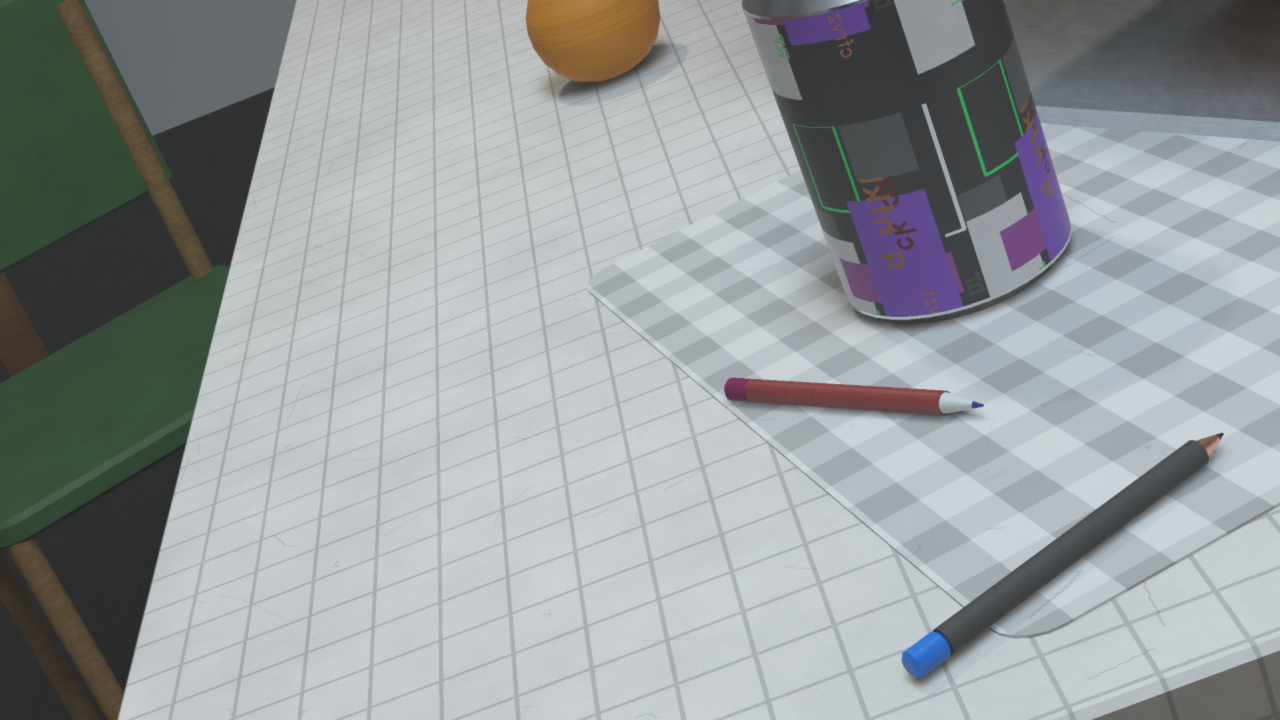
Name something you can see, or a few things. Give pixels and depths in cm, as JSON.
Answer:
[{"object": "pen", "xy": [847, 396], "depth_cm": 58.5}]

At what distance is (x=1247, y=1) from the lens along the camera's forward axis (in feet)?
2.42

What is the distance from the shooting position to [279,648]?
0.59 meters

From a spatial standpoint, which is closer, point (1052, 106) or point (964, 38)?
point (964, 38)

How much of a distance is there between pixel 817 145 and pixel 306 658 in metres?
0.21

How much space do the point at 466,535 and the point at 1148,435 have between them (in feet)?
0.68

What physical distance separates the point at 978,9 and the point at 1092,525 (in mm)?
174

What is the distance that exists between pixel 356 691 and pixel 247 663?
0.05 metres

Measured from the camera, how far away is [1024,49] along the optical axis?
77.7 cm

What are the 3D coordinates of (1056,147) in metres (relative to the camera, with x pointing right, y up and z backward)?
(0.145, 0.074, -0.702)

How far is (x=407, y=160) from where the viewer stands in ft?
3.19

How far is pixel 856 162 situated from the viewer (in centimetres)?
59.5

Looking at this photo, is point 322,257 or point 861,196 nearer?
point 861,196

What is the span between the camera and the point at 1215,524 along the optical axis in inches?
18.71

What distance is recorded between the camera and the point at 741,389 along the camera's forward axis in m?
0.61

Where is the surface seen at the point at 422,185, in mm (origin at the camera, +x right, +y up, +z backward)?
(-100, 80, -929)

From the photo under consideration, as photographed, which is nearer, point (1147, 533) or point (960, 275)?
point (1147, 533)

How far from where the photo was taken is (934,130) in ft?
1.92
